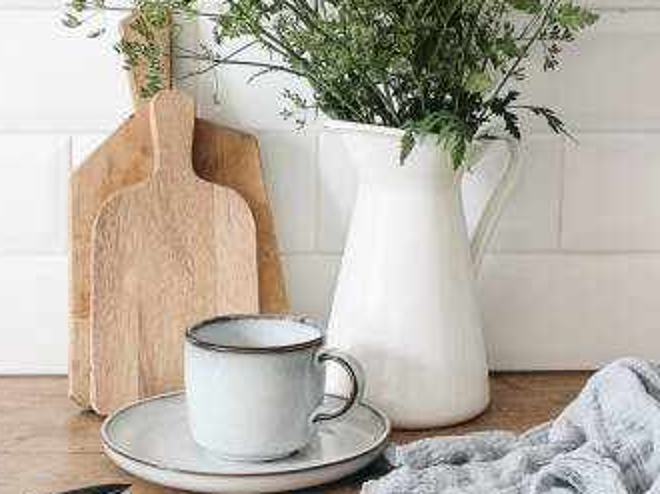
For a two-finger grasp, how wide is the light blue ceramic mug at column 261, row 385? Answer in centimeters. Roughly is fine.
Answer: Best guess: 8cm.
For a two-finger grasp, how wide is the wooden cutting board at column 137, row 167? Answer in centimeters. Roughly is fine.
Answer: Best guess: 17cm.
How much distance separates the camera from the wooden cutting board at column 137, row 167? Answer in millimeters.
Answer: 1163mm or so.
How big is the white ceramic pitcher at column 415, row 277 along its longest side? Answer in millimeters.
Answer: About 191mm, I think.
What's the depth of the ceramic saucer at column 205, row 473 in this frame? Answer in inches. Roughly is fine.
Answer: The depth is 37in.
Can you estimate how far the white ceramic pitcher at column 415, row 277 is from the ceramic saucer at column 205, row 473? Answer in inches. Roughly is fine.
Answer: Just about 8in.
